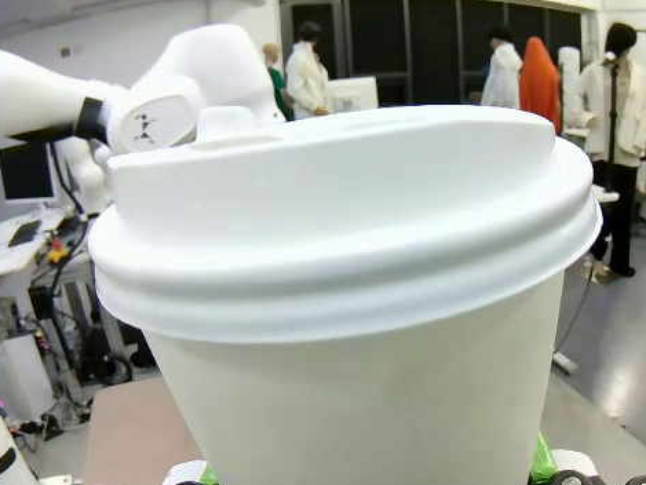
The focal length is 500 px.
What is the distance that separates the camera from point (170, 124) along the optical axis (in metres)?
0.444

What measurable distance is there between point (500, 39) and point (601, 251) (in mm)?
1680

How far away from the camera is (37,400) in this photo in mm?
2041

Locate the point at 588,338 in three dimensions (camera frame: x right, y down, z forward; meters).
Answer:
(1.348, 0.469, 2.266)

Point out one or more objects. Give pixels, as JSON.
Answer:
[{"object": "cup", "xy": [361, 301]}]

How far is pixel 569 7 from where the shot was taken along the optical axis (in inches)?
242.55

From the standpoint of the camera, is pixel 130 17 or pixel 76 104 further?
pixel 130 17

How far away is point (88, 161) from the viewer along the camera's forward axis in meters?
1.901

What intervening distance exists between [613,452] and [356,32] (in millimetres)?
5608

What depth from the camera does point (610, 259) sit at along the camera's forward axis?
2.889m

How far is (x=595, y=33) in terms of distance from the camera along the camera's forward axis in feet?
19.911

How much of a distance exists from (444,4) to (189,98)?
21.429 ft

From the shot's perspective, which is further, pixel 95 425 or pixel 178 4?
pixel 178 4

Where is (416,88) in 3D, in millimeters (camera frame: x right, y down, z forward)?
(1185, -2010, 6246)

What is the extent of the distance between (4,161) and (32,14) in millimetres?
3137

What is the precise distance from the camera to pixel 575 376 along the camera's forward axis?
2.000 metres

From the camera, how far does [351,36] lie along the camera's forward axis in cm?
592.5

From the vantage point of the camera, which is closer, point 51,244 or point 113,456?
point 113,456
